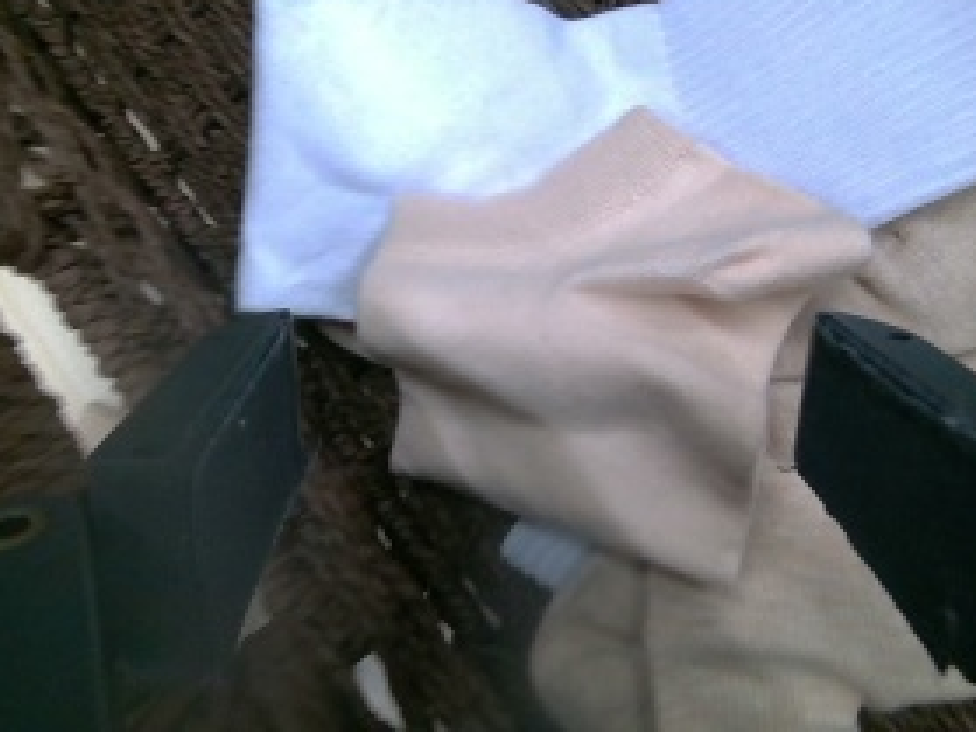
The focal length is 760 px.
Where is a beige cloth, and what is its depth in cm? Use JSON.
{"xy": [582, 302], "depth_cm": 14.2}
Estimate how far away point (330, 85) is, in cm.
17.5
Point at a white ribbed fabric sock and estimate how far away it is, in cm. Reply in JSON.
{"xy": [876, 57], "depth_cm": 14.7}
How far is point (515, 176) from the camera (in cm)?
17.0
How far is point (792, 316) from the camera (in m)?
0.144
